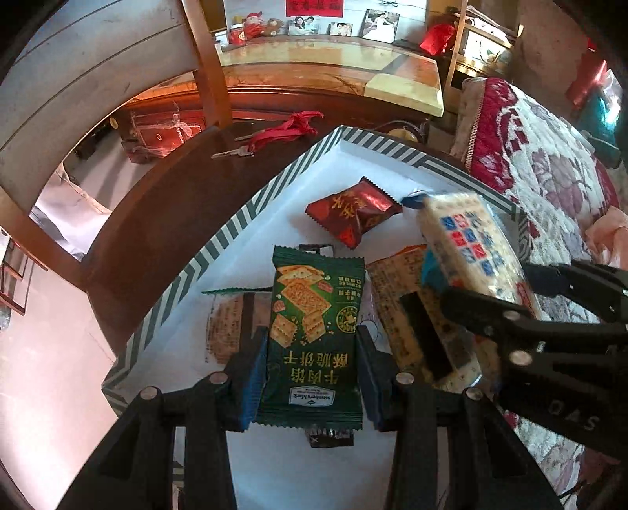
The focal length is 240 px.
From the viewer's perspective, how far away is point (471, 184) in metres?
0.19

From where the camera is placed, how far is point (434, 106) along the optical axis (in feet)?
1.12

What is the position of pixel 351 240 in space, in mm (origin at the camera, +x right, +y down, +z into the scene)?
(29, -21, 171)

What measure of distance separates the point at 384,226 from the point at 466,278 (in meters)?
0.10

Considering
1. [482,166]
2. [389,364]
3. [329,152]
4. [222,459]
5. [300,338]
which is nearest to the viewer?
[222,459]

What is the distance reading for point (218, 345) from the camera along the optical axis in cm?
13.4

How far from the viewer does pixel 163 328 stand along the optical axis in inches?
5.66

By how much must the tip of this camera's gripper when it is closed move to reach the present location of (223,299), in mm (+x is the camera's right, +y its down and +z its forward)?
(-56, -16, 18)

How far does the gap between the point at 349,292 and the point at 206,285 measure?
4.21 inches

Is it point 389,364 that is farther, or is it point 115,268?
point 115,268

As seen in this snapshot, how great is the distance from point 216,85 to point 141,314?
1.062 feet

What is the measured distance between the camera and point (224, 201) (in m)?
0.23

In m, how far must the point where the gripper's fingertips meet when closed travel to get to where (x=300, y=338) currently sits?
0.02

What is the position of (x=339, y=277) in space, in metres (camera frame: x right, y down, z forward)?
(0.015, 0.004, 0.128)

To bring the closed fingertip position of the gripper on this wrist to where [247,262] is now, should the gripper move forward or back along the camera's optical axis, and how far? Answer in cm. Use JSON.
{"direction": "forward", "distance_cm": 5.6}

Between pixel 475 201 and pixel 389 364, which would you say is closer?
pixel 389 364

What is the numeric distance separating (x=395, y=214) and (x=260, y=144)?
19.4cm

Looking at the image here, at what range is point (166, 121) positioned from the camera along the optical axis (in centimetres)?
67.7

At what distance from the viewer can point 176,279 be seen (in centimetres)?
14.1

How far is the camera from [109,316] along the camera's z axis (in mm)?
169

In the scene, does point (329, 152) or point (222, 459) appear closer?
point (222, 459)

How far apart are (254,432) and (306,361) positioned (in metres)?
0.07

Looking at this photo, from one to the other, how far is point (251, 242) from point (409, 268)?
12.5 centimetres

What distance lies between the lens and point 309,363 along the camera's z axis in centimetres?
10.5

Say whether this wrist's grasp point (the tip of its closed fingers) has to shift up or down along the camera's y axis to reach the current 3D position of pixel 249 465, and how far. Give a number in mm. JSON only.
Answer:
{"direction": "down", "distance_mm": 90}

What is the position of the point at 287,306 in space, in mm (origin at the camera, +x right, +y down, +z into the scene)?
(-11, 18, 118)

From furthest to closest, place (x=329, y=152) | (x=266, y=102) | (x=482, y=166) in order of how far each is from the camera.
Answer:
1. (x=266, y=102)
2. (x=482, y=166)
3. (x=329, y=152)
